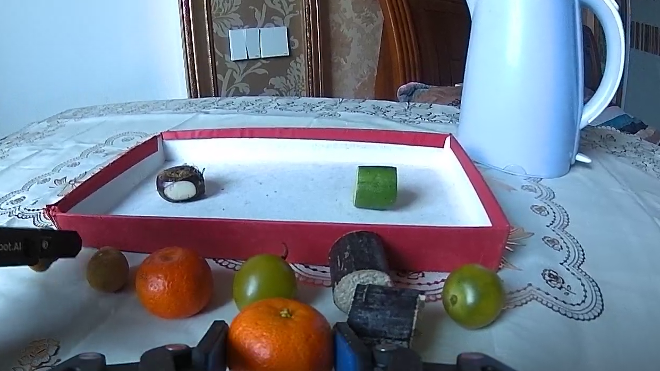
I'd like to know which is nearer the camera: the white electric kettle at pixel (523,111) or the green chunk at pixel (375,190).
The green chunk.

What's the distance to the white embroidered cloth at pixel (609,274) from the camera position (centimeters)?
20.8 cm.

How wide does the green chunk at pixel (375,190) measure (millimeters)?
31 mm.

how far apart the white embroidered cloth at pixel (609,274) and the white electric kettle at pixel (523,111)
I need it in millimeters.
212 mm.

